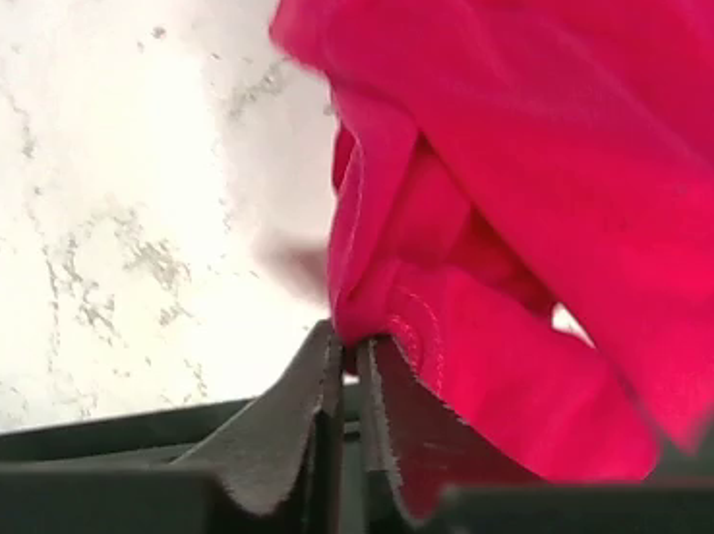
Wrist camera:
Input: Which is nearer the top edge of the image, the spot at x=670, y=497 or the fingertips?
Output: the fingertips
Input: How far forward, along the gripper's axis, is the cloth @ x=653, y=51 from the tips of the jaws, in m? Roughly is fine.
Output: approximately 0.18 metres
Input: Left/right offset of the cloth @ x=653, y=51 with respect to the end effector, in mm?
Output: right 126 millimetres
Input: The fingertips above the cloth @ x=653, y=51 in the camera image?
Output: no
